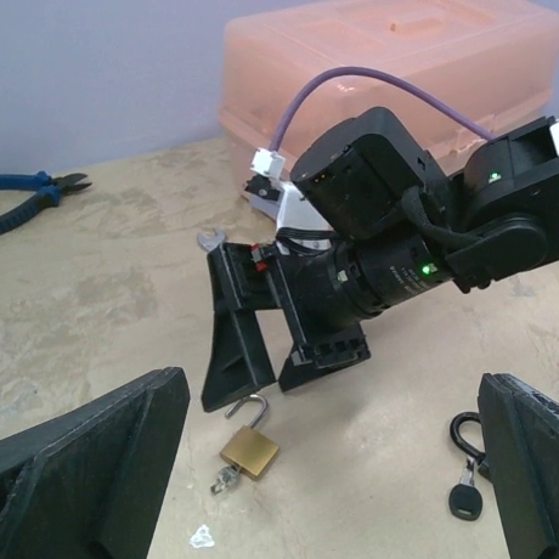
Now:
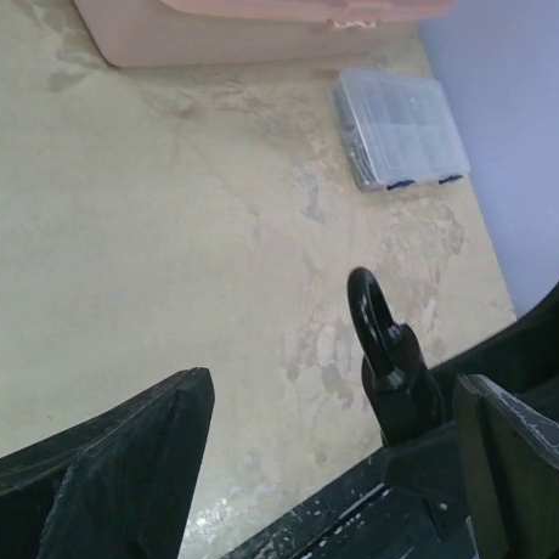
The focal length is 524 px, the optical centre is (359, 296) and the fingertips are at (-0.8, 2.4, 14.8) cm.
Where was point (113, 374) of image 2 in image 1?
[406, 456]
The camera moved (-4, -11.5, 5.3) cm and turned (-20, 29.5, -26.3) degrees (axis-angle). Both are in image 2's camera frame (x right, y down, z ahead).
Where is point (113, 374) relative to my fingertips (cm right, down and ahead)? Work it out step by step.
In image 1: (406, 456)
Lens distortion: small
Without the rotation = (406, 456) rotated by (20, -29.5, 26.3) degrees = (92, 216)
Parallax in y = 216 − 374 = -158 px
Pixels from centre = 216 − 296 = -80 px
Depth = (focal length × move down − pixels from centre × move ahead) / parallax = (524 × (-11.5) − (-80) × 5.3) / (-158) = (-6026 − (-424)) / (-158) = -5602 / (-158) = 35.5 cm
Right of the camera ≈ -16.8 cm
Down from the camera ≈ 5.4 cm
Offset = (right, down, depth) − fingertips = (-16.8, 5.4, 35.5) − (-0.8, 2.4, 14.8) = (-16.0, 3.0, 20.7) cm
Would closing now pinch that exact spot? no
